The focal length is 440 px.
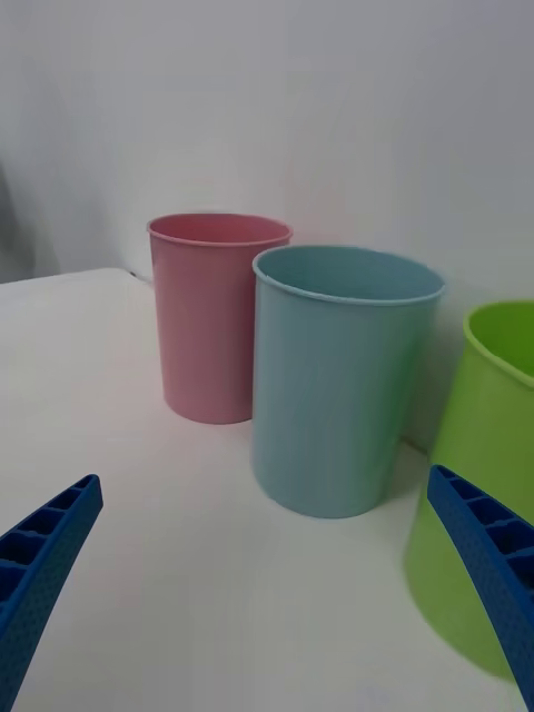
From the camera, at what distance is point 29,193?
1.491 meters

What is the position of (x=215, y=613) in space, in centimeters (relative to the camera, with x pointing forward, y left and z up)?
(33.1, 3.6, -19.4)

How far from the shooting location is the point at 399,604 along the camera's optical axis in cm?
34.6

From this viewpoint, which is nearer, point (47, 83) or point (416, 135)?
point (416, 135)

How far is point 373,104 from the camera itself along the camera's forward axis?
0.447 metres

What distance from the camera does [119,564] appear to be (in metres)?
0.363

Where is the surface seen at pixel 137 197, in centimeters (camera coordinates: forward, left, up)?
(89.3, 25.6, 33.2)

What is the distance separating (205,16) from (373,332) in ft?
1.823

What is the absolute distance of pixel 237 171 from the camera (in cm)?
63.8

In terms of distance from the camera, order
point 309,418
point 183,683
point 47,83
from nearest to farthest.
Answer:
point 183,683
point 309,418
point 47,83

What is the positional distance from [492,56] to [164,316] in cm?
39.1

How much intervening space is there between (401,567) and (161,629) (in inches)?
8.00

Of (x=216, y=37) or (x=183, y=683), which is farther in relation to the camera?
(x=216, y=37)

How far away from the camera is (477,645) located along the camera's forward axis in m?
0.301

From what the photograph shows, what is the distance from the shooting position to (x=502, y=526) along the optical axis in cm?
11.0

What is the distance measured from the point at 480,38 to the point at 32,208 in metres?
1.528

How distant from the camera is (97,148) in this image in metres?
0.978

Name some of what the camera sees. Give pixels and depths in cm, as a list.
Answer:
- lime green bin (490,434): 25.3 cm
